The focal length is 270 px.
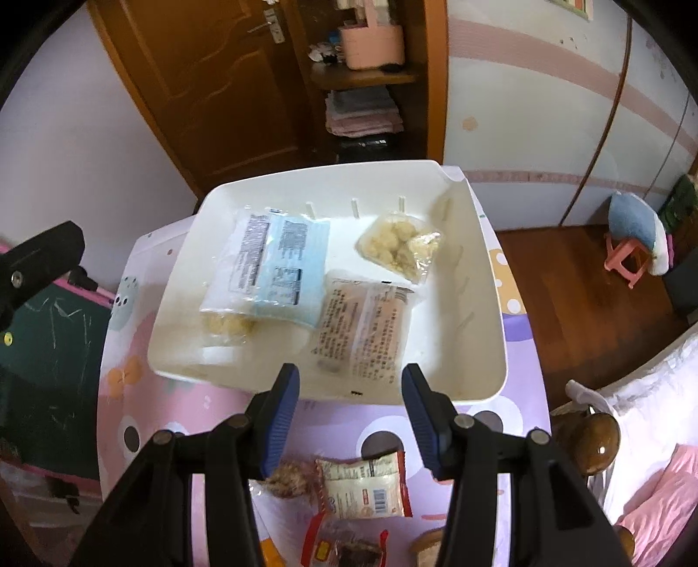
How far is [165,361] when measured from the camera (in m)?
0.22

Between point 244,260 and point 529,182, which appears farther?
point 529,182

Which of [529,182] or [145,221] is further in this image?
[145,221]

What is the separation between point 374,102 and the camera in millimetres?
847

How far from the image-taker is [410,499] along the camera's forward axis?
0.640 feet

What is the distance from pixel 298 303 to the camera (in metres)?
0.27

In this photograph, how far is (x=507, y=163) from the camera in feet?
2.40

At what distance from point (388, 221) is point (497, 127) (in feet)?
2.17

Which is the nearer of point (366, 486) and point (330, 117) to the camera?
point (366, 486)

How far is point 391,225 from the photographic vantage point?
304mm

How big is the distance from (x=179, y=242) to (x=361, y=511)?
477mm

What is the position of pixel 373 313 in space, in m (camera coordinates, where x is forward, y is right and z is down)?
(0.235, 0.021, 0.011)

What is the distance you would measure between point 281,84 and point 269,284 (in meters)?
1.21

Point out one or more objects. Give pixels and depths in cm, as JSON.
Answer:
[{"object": "white bin", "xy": [493, 305], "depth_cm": 18.2}, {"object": "brown snack bag", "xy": [288, 477], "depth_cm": 19.5}, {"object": "pale printed packet", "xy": [366, 327], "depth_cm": 22.8}, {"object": "red-edged packet", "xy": [361, 484], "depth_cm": 19.7}, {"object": "blue-and-white packet", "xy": [278, 266], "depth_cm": 27.9}]

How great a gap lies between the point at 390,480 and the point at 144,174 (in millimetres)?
1521

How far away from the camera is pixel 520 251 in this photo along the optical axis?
1031mm

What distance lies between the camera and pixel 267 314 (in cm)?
26.1

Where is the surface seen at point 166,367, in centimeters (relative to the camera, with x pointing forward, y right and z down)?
(21.6, -18.4, 6.7)
